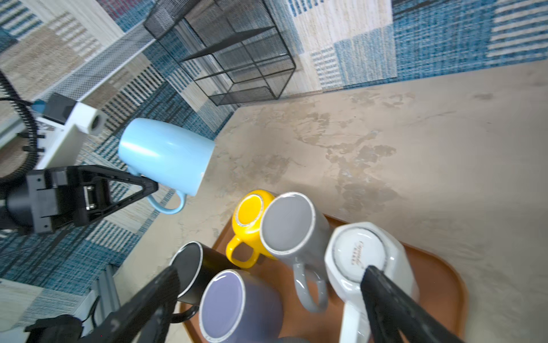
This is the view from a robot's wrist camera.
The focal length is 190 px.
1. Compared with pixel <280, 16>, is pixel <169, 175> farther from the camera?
no
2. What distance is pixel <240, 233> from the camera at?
284 millimetres
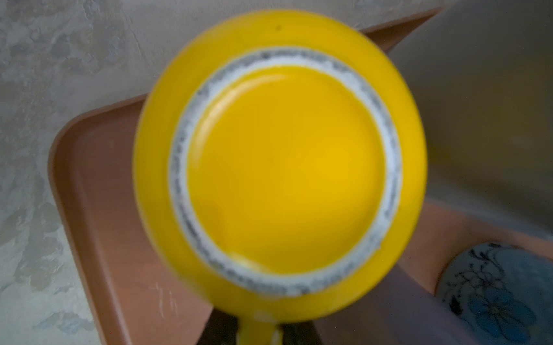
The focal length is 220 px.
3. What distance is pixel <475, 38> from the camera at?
54 millimetres
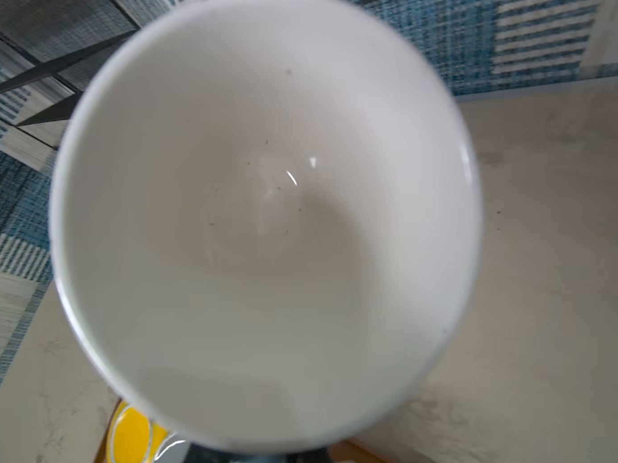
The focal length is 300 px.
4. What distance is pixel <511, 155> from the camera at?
328 millimetres
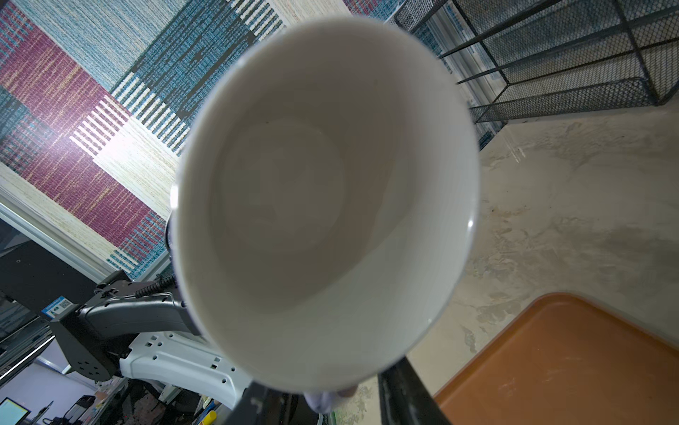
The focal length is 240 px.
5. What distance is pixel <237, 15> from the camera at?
548 millimetres
